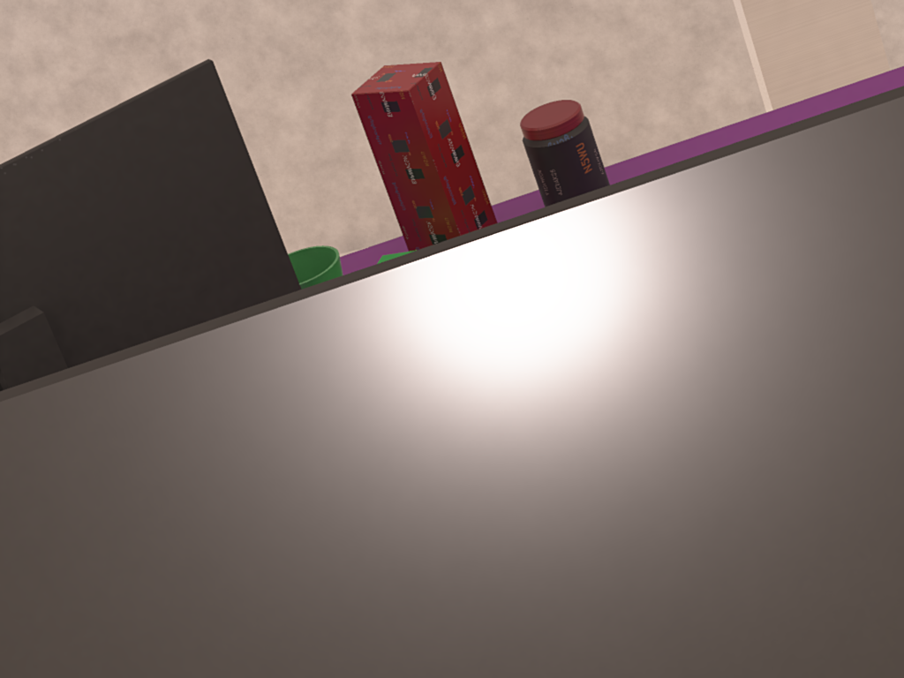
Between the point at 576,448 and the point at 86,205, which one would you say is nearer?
the point at 576,448

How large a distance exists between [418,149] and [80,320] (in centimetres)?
52.8

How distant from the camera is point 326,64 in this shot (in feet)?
17.248

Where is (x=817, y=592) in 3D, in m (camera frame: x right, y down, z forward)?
(0.306, 0.213, 2.381)

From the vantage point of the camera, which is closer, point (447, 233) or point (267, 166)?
point (447, 233)

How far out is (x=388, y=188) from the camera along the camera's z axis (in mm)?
2971

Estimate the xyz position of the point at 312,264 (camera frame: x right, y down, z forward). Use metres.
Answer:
(-0.145, -0.077, 2.951)

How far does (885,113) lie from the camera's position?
2206 mm

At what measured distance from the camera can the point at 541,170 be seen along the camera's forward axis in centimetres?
295.6

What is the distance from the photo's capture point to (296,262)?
116.18 inches

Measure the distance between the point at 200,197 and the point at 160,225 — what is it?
45 millimetres

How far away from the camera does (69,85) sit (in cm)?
534.2

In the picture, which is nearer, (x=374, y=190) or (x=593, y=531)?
(x=593, y=531)

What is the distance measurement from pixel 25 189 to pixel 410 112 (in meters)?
0.553

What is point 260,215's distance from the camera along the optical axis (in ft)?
8.460

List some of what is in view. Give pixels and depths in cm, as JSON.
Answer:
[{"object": "jar", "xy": [562, 151], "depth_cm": 293.6}]

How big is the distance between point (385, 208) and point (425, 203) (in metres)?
2.434

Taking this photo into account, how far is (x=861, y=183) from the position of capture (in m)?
2.229
